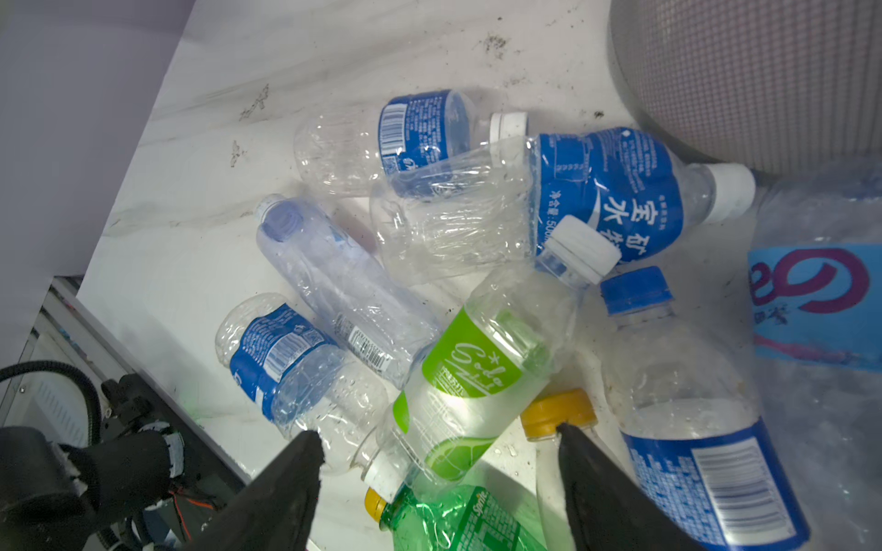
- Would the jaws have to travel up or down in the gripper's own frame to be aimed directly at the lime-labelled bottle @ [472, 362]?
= down
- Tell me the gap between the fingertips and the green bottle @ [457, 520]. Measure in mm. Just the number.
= 127
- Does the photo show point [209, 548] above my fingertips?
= Nope.
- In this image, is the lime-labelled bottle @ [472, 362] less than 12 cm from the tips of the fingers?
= Yep.
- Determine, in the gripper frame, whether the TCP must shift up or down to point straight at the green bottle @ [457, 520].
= down
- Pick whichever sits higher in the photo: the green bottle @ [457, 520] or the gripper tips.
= The gripper tips.
